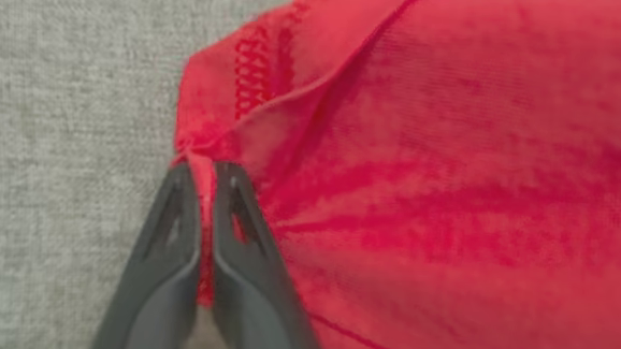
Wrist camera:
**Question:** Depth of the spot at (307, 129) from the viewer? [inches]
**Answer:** I'd say 3.6 inches.

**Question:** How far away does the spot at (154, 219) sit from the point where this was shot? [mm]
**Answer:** Approximately 80 millimetres.

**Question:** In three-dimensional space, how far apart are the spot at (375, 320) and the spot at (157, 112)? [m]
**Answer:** The distance is about 0.050 metres.

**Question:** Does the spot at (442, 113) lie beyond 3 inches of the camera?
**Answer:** Yep.

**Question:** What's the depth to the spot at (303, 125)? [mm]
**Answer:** Its depth is about 89 millimetres.

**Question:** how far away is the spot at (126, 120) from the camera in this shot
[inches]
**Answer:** Approximately 3.4 inches.

